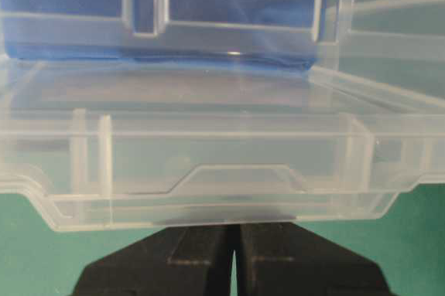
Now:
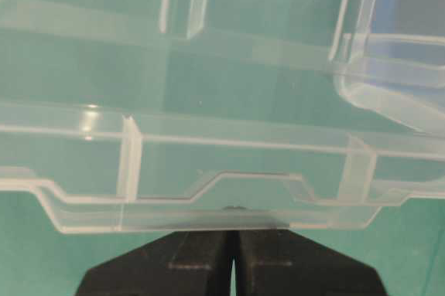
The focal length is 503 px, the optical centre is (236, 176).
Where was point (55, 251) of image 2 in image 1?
out of view
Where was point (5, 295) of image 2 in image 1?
out of view
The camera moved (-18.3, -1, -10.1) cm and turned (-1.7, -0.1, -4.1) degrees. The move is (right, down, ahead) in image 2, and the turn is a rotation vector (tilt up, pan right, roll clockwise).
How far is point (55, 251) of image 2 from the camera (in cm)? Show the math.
Match in image 1: out of view, so can't triangulate
Depth ≈ 35.3 cm
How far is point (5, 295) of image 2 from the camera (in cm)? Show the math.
Match in image 1: out of view, so can't triangulate
Depth ≈ 35.5 cm
